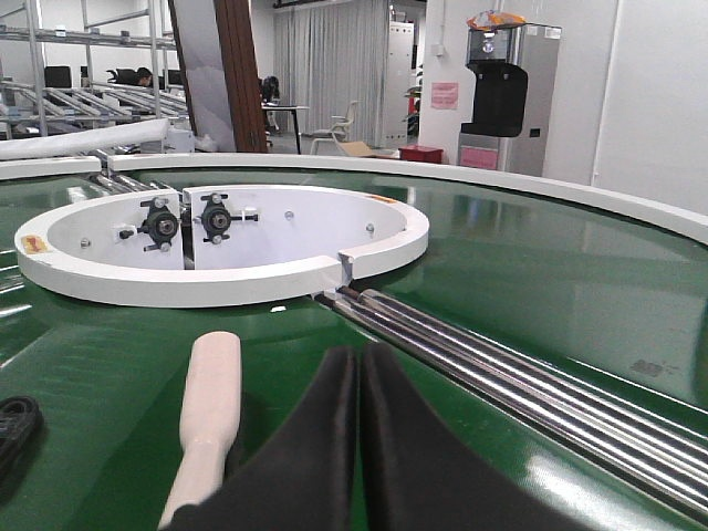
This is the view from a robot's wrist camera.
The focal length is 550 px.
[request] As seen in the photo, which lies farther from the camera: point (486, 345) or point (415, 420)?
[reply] point (486, 345)
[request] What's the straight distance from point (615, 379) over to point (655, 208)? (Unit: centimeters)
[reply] 73.2
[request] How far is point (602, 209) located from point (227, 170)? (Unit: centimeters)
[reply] 102.7
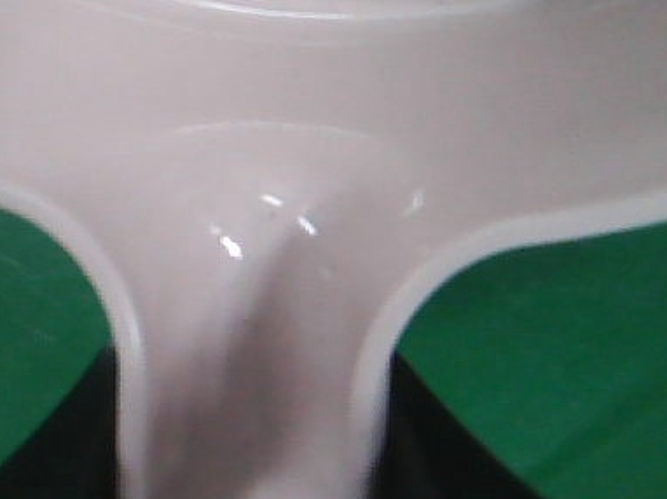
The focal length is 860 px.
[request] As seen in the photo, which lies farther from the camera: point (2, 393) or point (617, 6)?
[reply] point (2, 393)
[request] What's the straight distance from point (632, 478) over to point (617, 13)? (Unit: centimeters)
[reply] 12.5
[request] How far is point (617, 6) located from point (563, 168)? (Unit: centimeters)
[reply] 2.3
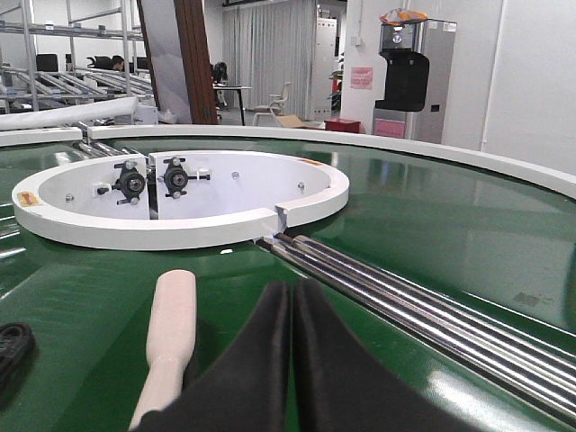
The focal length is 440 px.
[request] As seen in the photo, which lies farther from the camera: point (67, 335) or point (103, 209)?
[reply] point (103, 209)
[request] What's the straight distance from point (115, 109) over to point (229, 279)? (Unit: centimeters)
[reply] 158.9
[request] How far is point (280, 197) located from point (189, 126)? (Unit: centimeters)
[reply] 73.0
